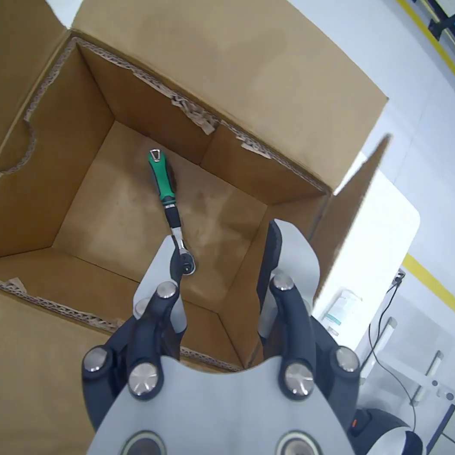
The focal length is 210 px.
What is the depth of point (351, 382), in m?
0.064
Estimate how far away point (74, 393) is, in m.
0.163
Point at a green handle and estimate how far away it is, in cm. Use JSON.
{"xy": [157, 160], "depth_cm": 31.7}
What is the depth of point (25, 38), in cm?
13.0
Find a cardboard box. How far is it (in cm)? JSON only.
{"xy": [259, 113], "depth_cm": 21.8}
